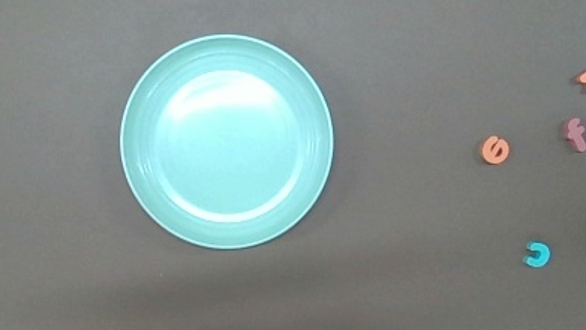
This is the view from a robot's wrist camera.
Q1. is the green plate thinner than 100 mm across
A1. No.

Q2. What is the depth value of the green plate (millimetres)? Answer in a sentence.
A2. I'd say 556 mm.

